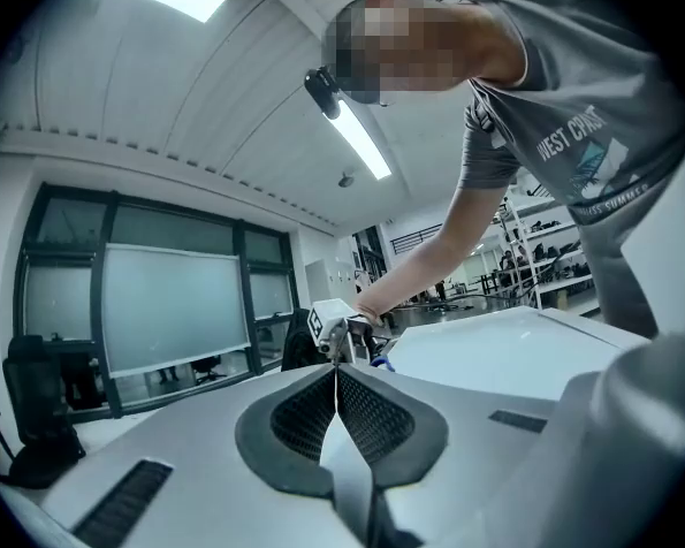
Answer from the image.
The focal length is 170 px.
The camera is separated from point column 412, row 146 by 2.06 metres.
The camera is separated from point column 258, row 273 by 2.47 metres.
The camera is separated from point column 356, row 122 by 1.27 metres.
